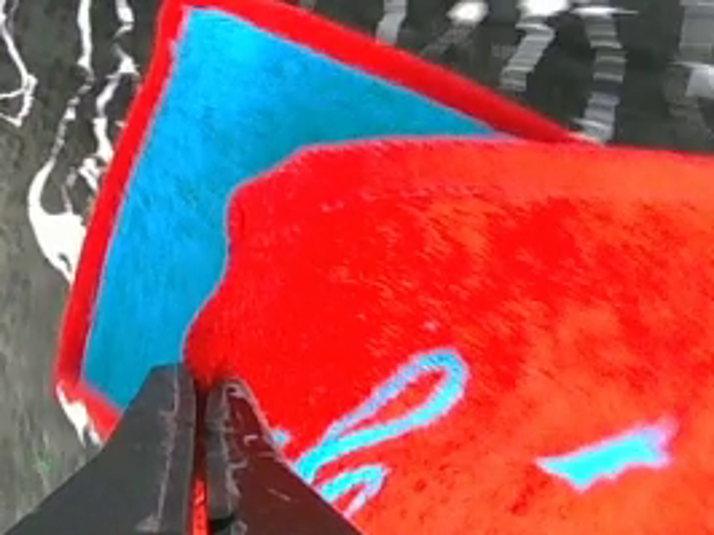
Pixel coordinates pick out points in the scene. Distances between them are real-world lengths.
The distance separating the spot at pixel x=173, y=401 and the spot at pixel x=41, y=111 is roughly 0.16m.
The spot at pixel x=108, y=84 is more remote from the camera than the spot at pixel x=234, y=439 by 0.15m.
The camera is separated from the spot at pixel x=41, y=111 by 0.26m.
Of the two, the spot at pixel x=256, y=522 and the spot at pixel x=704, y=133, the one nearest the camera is the spot at pixel x=256, y=522.
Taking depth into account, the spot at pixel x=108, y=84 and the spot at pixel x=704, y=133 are 0.16m apart.
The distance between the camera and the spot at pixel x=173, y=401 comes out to 0.13m.
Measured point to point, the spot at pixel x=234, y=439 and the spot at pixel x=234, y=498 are 0.02m apart.
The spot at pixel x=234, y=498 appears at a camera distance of 0.10m.
